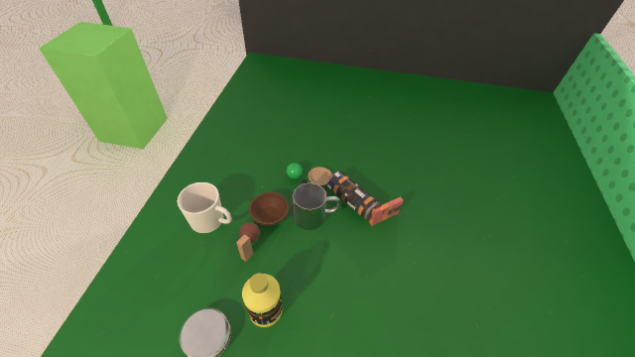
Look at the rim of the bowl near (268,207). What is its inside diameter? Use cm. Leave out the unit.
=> 8.3
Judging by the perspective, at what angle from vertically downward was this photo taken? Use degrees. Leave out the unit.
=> 41
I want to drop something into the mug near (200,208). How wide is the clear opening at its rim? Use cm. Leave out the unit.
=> 8.0
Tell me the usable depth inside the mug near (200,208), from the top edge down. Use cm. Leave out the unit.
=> 7.9
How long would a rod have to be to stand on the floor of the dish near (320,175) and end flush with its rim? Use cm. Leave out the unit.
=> 1.0
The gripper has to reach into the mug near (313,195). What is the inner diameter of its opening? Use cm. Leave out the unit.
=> 7.2
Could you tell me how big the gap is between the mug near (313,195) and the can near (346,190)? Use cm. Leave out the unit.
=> 2.7
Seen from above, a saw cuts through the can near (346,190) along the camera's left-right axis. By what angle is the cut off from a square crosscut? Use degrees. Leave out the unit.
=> 44
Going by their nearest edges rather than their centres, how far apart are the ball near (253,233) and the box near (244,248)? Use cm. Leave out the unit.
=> 0.9
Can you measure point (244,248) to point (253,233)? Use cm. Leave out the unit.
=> 4.7
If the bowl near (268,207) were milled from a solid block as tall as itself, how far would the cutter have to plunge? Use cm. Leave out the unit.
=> 2.8
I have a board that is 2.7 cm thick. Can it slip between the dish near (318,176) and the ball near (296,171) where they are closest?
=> no
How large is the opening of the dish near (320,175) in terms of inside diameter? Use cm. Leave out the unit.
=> 5.9
